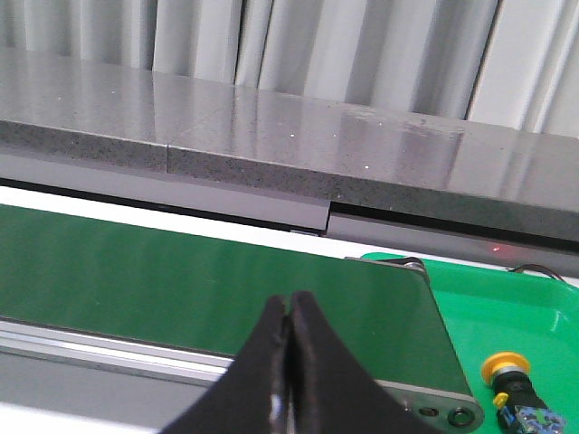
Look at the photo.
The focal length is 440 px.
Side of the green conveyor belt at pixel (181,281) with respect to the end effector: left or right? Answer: left
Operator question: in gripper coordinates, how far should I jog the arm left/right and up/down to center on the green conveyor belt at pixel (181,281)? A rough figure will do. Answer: 9 centimetres to the left, 10 centimetres down
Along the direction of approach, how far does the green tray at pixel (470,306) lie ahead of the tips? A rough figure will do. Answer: 33 centimetres
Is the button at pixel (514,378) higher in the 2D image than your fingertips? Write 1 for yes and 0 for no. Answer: 0
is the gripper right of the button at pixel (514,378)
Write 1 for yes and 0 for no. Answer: 0
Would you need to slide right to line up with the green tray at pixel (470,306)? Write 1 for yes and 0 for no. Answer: 1
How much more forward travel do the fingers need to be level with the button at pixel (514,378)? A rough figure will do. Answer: 18 centimetres
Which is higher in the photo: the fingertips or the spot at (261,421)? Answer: the fingertips
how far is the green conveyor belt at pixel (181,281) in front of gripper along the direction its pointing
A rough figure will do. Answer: 20 centimetres
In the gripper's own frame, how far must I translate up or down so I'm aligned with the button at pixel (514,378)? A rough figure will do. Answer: 18 centimetres down
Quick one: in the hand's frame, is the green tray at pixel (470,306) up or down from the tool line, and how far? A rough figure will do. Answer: 20 centimetres down
